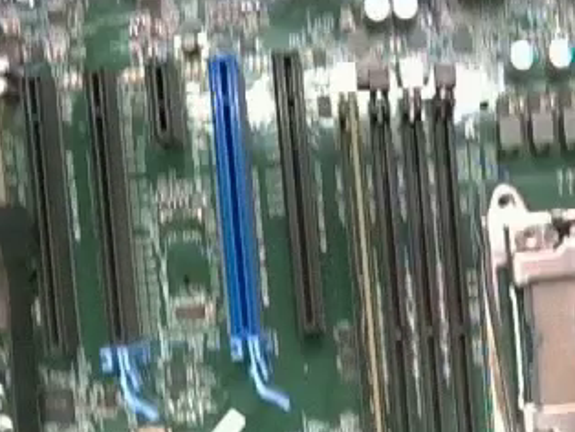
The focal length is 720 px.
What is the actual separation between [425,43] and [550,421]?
132mm

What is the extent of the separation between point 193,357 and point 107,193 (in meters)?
0.06

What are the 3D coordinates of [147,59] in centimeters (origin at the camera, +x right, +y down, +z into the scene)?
(-4.6, -5.1, 25.2)

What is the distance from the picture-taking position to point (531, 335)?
228 millimetres

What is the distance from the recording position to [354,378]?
234mm

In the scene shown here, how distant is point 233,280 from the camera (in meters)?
0.23

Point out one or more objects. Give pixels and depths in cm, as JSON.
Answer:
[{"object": "blue expansion socket", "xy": [233, 204], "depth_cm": 23.9}]

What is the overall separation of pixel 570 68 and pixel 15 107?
0.18 m

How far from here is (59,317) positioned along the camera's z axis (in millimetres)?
239

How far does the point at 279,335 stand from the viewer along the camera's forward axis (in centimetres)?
23.8

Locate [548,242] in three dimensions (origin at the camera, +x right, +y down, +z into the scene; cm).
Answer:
(8.5, 0.8, 23.0)

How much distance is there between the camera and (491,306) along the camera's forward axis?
0.23 m

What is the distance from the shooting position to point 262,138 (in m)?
0.25

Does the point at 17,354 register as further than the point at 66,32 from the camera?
No

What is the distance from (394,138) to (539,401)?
9.9 centimetres

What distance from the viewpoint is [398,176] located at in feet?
0.78
